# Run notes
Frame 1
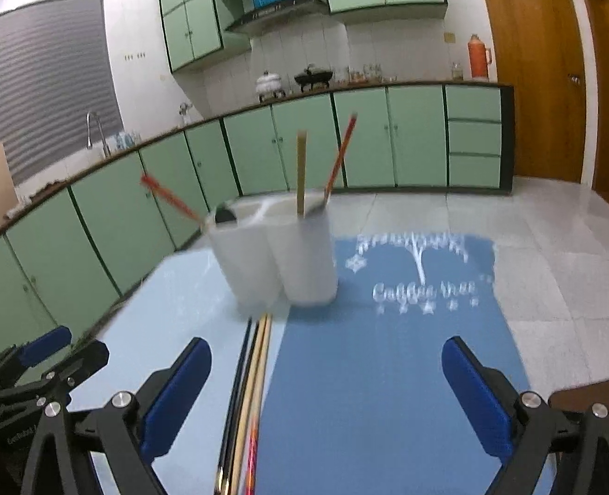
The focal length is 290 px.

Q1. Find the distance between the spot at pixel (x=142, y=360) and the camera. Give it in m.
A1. 0.316 metres

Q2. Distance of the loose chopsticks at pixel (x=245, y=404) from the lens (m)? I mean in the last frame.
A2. 0.235 metres

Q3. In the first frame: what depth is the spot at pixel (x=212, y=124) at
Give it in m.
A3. 2.012 metres

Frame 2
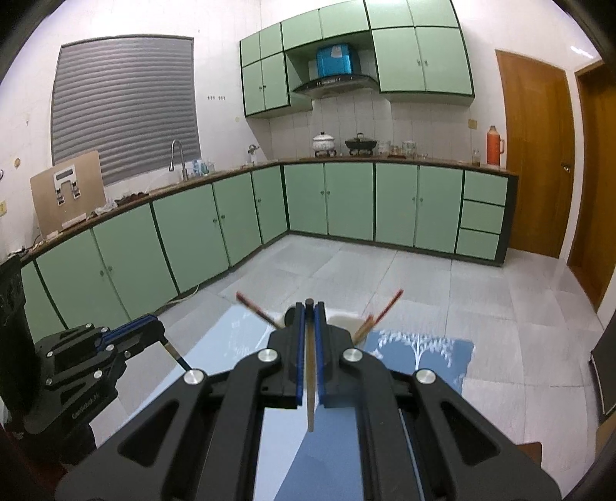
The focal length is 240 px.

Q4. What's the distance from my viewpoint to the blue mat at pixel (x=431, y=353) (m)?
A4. 0.413 metres

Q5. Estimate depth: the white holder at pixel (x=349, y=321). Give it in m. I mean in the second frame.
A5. 0.386 metres

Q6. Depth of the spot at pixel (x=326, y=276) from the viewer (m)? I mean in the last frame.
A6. 1.704 metres

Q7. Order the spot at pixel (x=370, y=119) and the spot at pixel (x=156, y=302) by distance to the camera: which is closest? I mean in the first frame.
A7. The spot at pixel (x=156, y=302)

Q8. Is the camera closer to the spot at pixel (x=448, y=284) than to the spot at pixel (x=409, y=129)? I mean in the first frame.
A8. Yes

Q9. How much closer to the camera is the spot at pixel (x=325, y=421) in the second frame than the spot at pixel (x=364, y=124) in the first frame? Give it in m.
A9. 1.419 metres

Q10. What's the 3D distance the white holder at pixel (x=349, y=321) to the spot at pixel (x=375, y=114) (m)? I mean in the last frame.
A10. 2.293 metres

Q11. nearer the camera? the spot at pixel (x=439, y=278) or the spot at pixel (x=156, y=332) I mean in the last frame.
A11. The spot at pixel (x=156, y=332)

